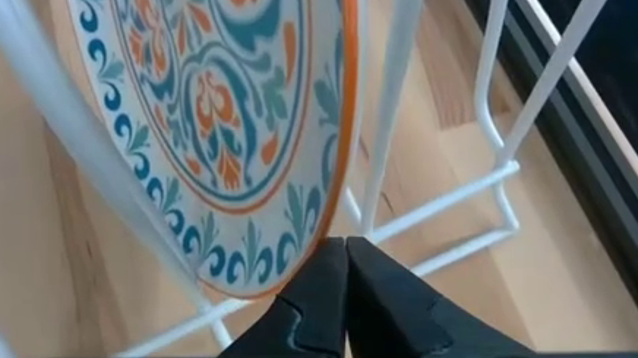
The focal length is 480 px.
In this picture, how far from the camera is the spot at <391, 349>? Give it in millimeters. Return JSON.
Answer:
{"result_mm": 68}
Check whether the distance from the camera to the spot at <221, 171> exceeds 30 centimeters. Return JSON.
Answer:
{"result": false}
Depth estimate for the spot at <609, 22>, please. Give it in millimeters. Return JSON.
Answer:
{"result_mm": 1017}
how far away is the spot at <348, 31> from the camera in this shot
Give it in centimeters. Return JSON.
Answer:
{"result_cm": 8.5}
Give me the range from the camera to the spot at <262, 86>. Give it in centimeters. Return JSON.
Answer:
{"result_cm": 10.8}
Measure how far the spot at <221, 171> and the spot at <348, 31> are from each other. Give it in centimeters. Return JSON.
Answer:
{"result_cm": 6.3}
